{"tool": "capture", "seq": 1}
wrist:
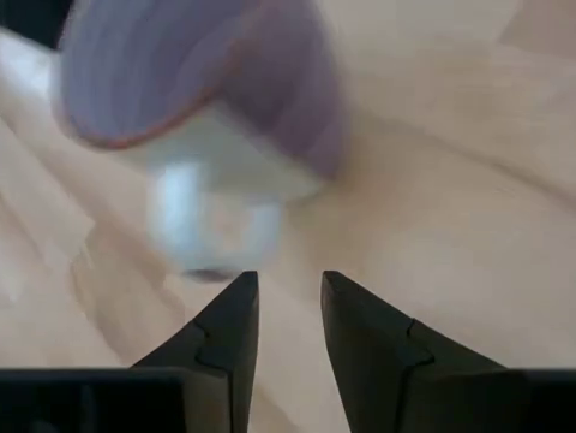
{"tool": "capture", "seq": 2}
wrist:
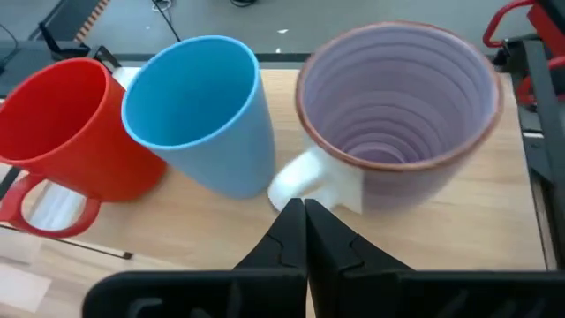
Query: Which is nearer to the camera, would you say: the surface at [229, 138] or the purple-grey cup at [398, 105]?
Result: the surface at [229, 138]
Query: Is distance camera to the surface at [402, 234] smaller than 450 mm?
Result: yes
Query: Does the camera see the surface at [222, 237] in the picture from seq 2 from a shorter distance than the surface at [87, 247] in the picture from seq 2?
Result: yes
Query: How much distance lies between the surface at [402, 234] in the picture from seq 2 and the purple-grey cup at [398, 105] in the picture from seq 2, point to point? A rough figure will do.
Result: 90 mm
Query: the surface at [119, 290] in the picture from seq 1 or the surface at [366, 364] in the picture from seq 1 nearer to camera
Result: the surface at [366, 364] in the picture from seq 1
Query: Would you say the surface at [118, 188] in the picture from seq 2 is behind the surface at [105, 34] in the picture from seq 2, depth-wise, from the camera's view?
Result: no
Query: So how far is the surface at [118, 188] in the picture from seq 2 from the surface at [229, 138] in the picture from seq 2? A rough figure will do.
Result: 137 mm
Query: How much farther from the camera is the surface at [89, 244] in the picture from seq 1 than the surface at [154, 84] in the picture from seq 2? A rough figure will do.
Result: 75 mm
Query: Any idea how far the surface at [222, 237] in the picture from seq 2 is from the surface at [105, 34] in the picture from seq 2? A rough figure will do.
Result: 2828 mm
